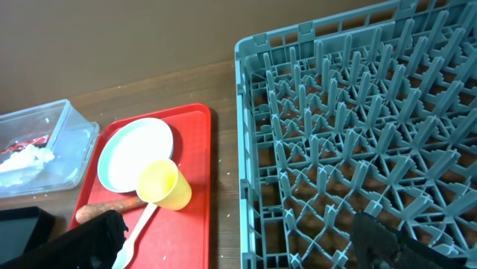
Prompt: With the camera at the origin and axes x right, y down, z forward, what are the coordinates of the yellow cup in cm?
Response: (-12.6, 6.4, 41.6)

